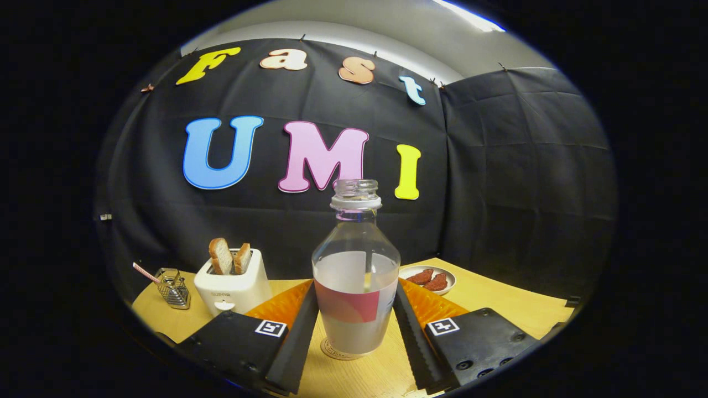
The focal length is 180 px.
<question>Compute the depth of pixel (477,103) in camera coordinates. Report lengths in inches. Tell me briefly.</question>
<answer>Pixel (477,103) sits about 33.6 inches away.</answer>
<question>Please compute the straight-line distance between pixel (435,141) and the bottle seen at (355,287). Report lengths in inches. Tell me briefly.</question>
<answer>Around 44.6 inches, point to point.</answer>
